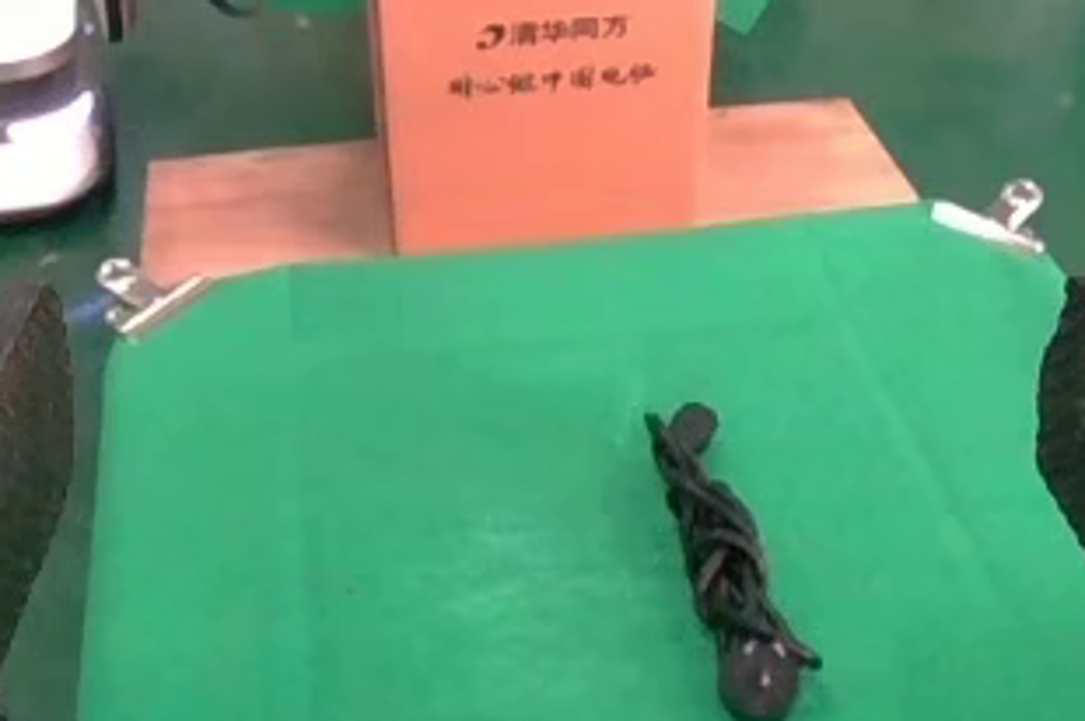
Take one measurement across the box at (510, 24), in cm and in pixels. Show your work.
Physical span ≈ 39.3 cm
Edges: (376, 34), (711, 10)
Span in the image = √((711 − 376)² + (34 − 10)²) = 336 px
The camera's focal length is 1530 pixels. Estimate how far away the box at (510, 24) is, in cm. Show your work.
Depth = focal length × physical span / span in the image = 1530 × 39.3 / 336 = 179.0 cm
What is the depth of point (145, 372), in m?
0.894
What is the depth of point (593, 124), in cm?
186.3
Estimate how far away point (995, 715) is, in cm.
67.4
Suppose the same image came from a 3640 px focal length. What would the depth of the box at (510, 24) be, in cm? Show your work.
Depth = focal length × physical span / span in the image = 3640 × 39.3 / 336 = 425.8 cm
